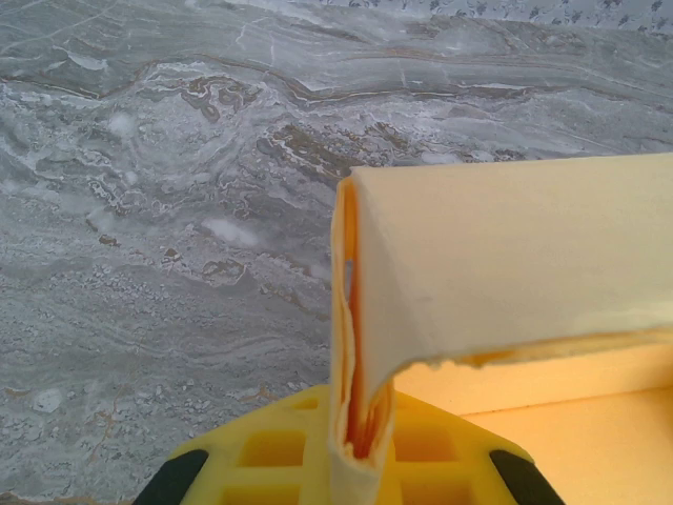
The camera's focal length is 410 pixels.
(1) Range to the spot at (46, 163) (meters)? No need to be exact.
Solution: About 0.24 meters
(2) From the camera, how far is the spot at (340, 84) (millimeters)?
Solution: About 320 millimeters
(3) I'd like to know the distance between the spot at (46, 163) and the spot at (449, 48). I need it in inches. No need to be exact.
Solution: About 13 inches
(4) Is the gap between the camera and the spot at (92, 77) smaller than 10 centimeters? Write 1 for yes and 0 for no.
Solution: 0
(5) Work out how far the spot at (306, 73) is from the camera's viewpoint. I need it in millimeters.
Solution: About 322 millimeters
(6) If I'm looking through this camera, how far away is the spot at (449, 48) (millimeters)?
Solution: About 372 millimeters
